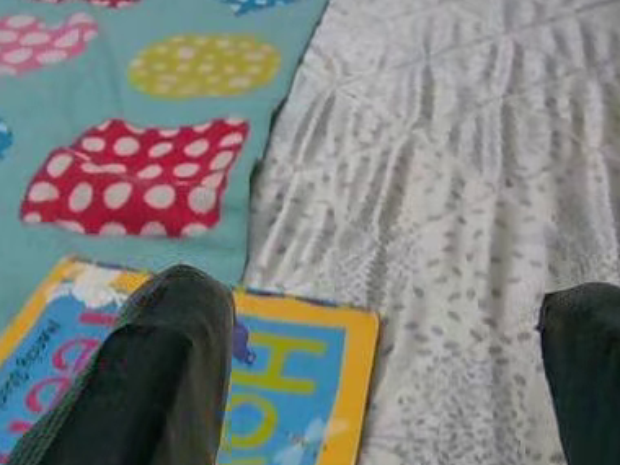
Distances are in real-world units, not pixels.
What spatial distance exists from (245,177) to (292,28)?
0.258 metres

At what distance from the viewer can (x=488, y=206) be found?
0.430m

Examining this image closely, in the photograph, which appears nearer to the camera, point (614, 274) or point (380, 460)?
point (380, 460)

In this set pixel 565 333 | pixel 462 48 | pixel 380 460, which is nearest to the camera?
pixel 565 333

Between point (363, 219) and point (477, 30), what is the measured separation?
1.029ft

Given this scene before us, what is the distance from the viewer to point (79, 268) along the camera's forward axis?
0.377m

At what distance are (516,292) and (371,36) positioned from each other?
34.3 centimetres

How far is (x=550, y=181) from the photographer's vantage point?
1.477 ft

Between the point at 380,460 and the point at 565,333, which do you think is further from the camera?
the point at 380,460

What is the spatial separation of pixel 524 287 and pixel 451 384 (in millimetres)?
85

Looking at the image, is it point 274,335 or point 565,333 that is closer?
point 565,333

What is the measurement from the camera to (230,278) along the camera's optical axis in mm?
380

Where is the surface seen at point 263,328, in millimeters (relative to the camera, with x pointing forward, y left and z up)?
(344, 24, -50)

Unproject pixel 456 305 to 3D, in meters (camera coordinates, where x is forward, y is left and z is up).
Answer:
(0.362, -0.080, -0.041)

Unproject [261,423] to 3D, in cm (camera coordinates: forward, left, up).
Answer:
(29.6, 2.2, -8.6)

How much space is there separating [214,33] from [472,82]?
0.242m

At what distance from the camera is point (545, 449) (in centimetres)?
29.2

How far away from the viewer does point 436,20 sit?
66.0 centimetres

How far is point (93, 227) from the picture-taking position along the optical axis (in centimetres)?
41.7

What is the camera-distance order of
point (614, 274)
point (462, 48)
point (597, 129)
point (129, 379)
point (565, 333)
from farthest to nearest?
point (462, 48) > point (597, 129) > point (614, 274) > point (565, 333) > point (129, 379)

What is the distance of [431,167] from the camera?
46.6 centimetres

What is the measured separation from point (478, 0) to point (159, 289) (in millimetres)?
688

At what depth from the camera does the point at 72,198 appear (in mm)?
433
